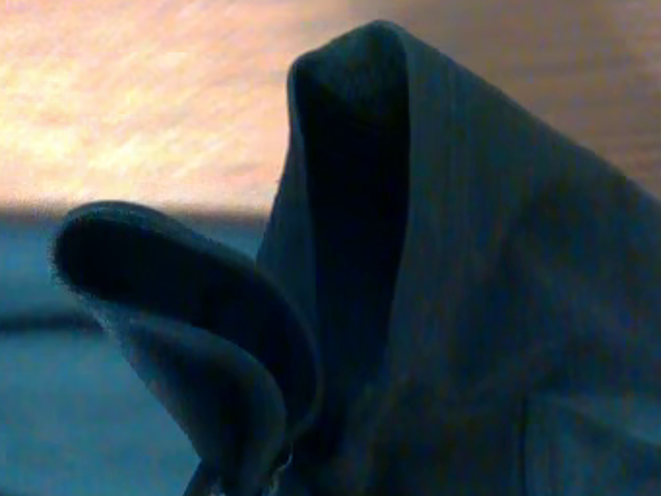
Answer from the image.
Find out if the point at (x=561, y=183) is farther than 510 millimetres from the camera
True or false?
false

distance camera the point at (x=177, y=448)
~224 millimetres

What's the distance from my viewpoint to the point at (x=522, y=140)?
~215 millimetres

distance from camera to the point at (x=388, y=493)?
~218 millimetres

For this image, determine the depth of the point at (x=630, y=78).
~224 millimetres

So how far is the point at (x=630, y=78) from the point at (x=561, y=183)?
~42 millimetres

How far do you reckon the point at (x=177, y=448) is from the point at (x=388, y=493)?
~77 millimetres

